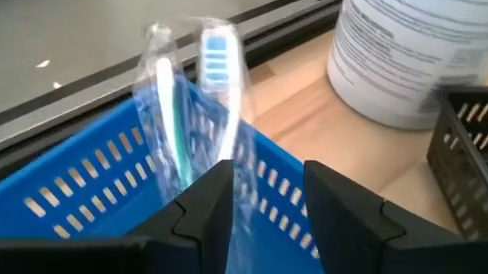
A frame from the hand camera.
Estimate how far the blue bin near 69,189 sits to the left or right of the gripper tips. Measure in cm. left by 9.8
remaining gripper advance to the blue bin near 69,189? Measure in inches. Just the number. 1.8
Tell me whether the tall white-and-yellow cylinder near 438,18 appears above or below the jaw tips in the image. above
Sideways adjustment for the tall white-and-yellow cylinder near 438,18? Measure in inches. right by 3.5
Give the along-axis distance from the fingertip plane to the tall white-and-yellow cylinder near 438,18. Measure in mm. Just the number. 71
